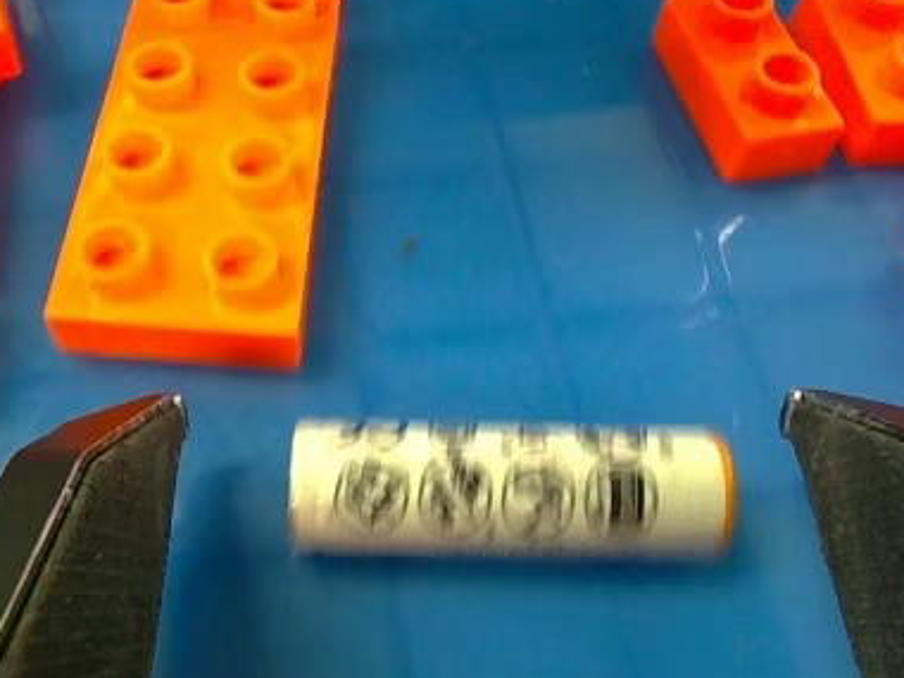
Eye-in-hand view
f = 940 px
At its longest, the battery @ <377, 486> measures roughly 4.9 centimeters.
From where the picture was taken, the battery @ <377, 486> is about 10.4 centimeters away.
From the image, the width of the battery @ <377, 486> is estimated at 1.5 centimeters.
